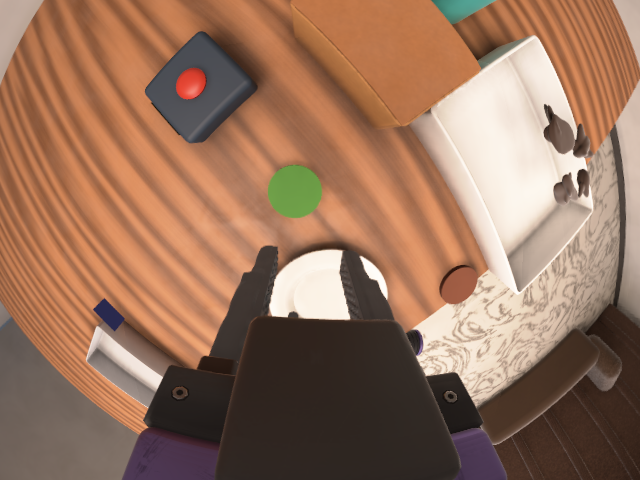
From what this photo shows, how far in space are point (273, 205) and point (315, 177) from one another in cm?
6.2

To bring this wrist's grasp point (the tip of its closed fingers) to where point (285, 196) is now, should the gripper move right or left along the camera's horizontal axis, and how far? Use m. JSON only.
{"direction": "left", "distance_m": 0.035}

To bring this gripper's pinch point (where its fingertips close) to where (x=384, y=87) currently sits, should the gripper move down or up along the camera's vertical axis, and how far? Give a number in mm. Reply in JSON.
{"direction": "up", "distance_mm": 144}

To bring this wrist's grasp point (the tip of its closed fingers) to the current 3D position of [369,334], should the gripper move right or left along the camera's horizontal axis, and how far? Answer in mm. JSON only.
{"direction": "right", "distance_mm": 16}

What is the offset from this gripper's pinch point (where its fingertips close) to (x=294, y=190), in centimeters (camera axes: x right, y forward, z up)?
(-2.4, 13.9, 7.3)

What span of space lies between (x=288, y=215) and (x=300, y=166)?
0.205 ft

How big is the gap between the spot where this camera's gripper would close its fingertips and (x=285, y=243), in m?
0.175

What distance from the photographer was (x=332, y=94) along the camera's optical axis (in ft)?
0.891

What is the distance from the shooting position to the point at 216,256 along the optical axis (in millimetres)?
340

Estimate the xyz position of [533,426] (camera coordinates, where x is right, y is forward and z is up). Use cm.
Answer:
(216.5, 147.3, -189.1)

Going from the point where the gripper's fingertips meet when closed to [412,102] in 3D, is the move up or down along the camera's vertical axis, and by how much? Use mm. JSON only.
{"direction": "up", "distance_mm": 134}

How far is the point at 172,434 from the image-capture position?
3.7 cm

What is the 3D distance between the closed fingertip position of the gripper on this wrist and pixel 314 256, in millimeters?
160

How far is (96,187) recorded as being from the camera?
28.9 cm

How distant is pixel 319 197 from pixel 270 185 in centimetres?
6.1

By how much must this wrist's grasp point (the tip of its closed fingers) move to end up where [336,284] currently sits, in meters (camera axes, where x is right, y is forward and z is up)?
(0.030, 0.191, -0.050)

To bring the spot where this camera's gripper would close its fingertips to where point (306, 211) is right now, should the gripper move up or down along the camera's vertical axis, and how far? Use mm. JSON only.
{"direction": "up", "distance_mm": 48}

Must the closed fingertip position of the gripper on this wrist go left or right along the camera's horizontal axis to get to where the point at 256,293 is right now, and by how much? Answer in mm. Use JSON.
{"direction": "left", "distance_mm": 21}

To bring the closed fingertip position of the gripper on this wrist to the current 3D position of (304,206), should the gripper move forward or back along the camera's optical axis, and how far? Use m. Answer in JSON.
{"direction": "forward", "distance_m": 0.147}

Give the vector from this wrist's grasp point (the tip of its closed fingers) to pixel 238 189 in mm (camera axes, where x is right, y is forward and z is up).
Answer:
(-95, 140, 76)
